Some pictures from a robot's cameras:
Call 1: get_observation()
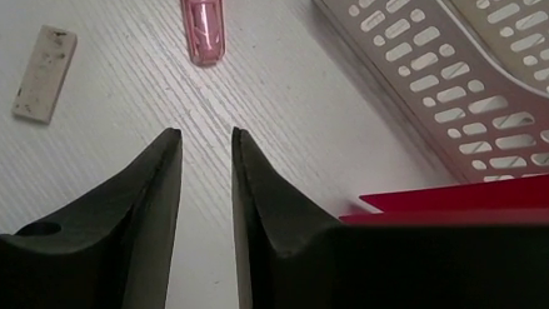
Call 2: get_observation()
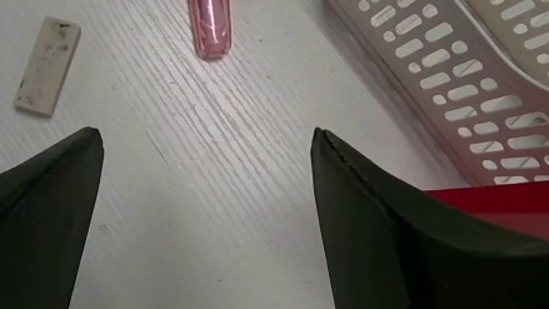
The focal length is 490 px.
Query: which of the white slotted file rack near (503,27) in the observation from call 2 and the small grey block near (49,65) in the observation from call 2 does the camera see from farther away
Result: the white slotted file rack
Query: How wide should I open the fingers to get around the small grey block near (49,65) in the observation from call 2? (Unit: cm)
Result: 2.3 centimetres
